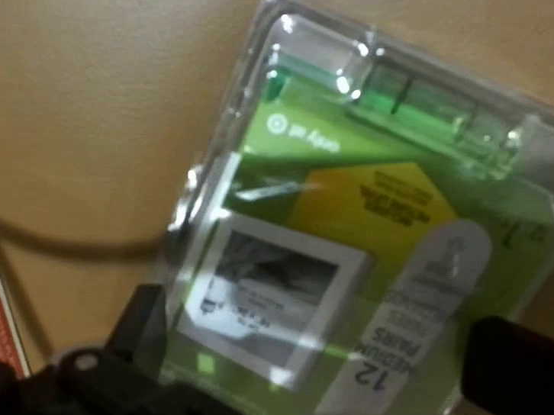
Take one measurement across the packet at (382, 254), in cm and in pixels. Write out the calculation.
Physical size ≈ 9.4 cm
Endpoints: (189, 172), (518, 312)
Apparent size = √((518 - 189)² + (312 - 172)²) = 358 px
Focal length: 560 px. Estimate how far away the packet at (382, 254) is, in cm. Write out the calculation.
Distance from the camera = focal length · physical size / apparent size = 560 · 9.4 / 358 = 14.7 cm
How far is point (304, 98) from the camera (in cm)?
14.0
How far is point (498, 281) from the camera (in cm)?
14.9
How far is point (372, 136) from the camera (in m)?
0.140
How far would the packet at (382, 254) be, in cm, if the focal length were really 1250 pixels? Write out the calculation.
Distance from the camera = focal length · physical size / apparent size = 1250 · 9.4 / 358 = 32.8 cm
